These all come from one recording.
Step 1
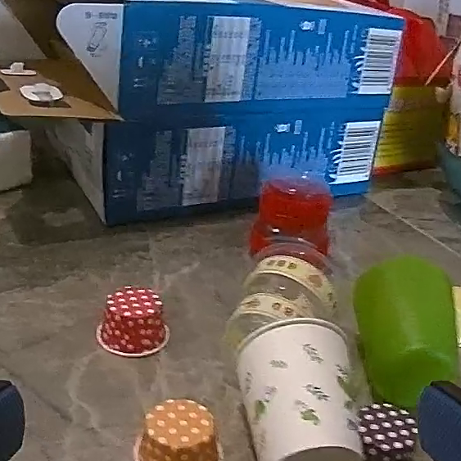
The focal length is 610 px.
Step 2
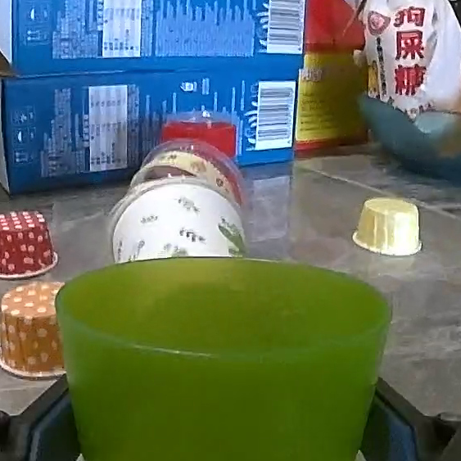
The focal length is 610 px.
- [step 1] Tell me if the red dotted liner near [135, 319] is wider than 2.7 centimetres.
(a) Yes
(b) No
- a
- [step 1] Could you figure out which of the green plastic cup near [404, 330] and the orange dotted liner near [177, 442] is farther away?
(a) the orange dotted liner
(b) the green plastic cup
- b
